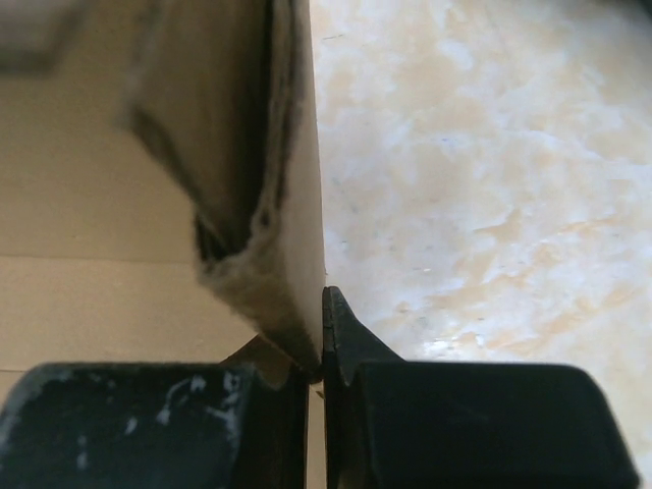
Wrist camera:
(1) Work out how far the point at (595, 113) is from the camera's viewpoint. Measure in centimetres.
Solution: 22.5 cm from the camera.
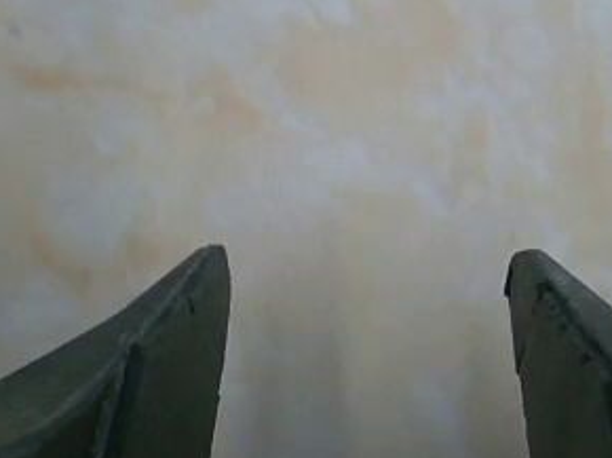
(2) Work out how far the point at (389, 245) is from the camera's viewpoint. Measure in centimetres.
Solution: 25.9 cm from the camera.
